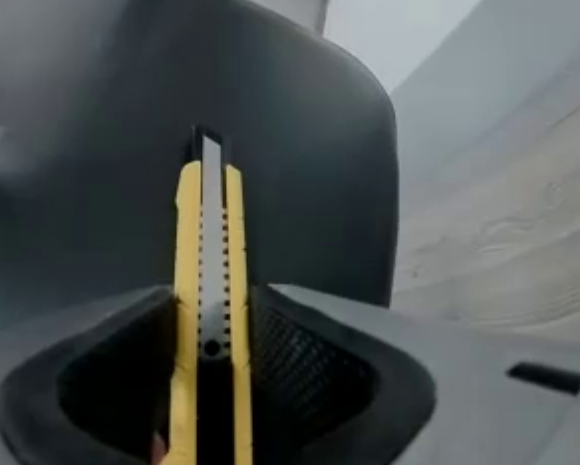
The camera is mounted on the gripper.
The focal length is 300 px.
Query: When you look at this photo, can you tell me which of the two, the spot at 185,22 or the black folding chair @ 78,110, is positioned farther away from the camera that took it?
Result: spot at 185,22
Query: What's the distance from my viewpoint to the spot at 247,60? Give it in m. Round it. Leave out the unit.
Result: 0.19
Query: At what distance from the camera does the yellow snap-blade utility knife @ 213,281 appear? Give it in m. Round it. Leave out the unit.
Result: 0.13
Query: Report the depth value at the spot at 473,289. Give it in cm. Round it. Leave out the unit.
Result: 34
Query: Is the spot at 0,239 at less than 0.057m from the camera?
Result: no
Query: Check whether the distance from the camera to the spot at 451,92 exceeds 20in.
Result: no
